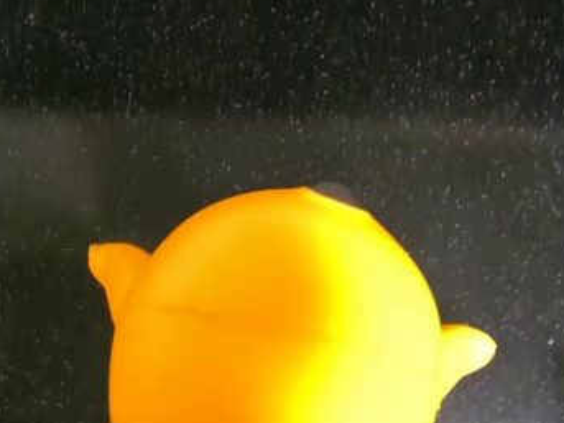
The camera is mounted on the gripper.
* **depth of the spot at column 538, row 120 (cm):** 21.8
* **smooth orange moulded animal toy in frame:** True.
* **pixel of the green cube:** Green cube not found.
